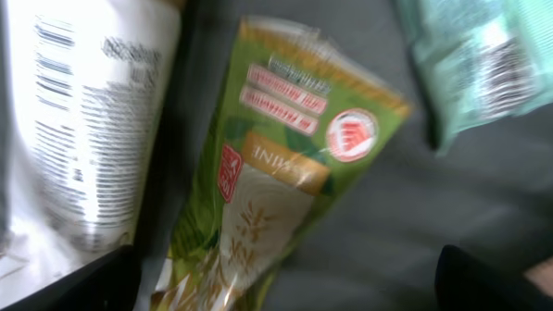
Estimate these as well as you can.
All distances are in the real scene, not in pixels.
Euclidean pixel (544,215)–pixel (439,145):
5.4 centimetres
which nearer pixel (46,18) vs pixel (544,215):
Pixel (46,18)
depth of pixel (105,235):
10.6 centimetres
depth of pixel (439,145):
12.1 centimetres
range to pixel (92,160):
9.4 centimetres
